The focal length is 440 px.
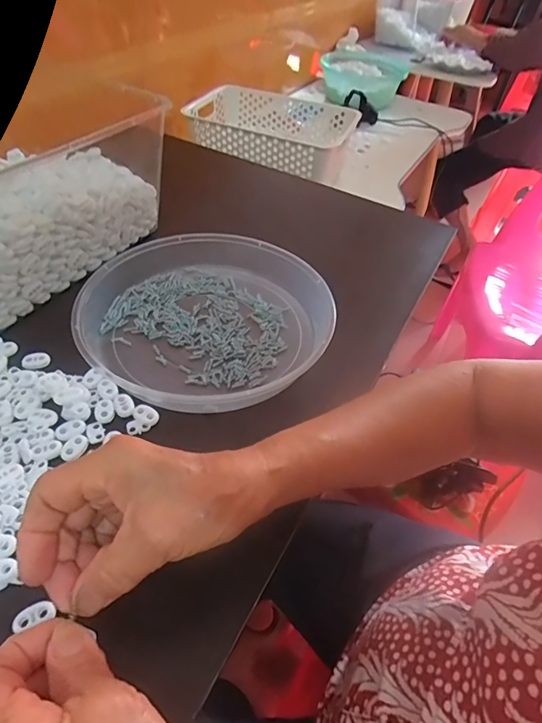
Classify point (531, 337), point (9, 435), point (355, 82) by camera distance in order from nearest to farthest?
point (9, 435)
point (531, 337)
point (355, 82)

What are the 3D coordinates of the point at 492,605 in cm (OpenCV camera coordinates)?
(11.7, 12.9, 23.5)

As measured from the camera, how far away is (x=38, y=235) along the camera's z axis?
40.4 centimetres

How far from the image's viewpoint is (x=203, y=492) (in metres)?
0.217

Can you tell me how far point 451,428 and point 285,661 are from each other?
619 mm

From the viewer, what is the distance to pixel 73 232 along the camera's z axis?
441 mm

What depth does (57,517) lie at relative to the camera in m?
0.221

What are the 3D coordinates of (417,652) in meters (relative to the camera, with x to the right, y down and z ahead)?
(0.097, 0.191, 0.292)

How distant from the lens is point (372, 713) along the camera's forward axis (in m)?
0.282

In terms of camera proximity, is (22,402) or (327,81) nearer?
(22,402)

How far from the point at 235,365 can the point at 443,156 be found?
5.093ft

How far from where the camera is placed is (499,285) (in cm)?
109.2

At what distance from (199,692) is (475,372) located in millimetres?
361

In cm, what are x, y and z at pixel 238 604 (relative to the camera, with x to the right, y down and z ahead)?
(-3.1, 23.6, 43.1)

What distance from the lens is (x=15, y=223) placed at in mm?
387

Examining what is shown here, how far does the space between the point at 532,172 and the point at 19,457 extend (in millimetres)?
1810

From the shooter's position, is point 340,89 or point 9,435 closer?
point 9,435

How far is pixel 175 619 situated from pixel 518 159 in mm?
1902

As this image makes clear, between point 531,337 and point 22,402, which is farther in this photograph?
point 531,337

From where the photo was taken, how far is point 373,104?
122.4 centimetres

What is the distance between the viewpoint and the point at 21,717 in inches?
6.45

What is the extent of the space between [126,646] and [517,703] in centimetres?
32.1

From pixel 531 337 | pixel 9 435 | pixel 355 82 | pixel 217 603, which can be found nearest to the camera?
pixel 9 435
